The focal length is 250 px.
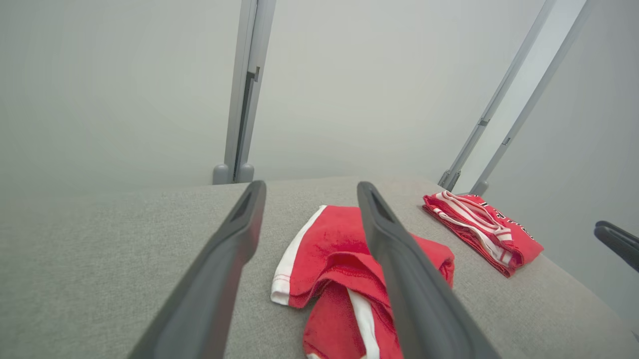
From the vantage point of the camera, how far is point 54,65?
0.393m

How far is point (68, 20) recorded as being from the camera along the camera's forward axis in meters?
0.374

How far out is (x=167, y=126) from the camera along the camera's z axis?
0.532 metres

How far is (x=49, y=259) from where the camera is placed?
0.202 m

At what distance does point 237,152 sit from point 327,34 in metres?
0.379

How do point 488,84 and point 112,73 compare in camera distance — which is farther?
point 488,84

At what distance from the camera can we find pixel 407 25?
2.262 feet

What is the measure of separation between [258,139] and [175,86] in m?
0.229

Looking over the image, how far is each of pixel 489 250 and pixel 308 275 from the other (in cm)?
30.7

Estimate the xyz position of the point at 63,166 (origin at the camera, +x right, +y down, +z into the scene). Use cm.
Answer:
(-52.1, -1.1, 47.3)

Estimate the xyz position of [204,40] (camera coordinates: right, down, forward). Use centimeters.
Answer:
(-23.0, -26.7, 48.5)

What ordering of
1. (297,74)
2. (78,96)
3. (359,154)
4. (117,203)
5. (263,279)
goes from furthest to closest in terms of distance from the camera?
(359,154), (297,74), (78,96), (117,203), (263,279)

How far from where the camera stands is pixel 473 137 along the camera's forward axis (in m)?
1.182

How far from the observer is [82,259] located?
0.211 meters

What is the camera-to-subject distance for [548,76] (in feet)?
3.020

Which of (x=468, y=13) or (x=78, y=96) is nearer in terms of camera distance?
(x=78, y=96)

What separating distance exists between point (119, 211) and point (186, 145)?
1.083ft

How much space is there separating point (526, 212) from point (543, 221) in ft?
0.237

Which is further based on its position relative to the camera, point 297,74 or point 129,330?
point 297,74

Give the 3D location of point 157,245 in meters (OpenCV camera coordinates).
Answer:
(-0.164, 0.074, 0.244)

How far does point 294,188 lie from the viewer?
0.406m

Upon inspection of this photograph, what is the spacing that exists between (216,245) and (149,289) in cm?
19.3

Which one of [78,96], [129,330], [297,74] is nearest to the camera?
[129,330]
